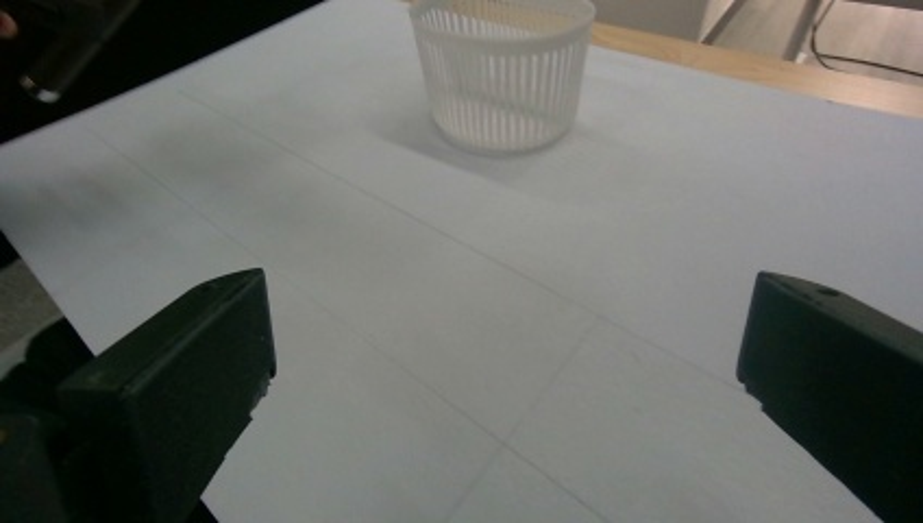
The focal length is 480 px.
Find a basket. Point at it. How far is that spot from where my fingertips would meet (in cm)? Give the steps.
Where the fingertips would meet: at (498, 288), depth ≈ 11.2 cm
Basket: at (501, 66), depth ≈ 32.0 cm
Forward = object depth - fingertip depth = 32.0 - 11.2 = 20.8 cm
Right of the fingertips ≈ 1.9 cm
Down from the fingertips ≈ -13.8 cm
Total distance = sqrt(forward^2 + right^2 + down^2) = sqrt(20.8^2 + 1.9^2 + (-13.8)^2) = 25.0 cm
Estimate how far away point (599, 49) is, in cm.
48.7
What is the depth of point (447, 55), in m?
0.34
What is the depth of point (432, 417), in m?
0.24
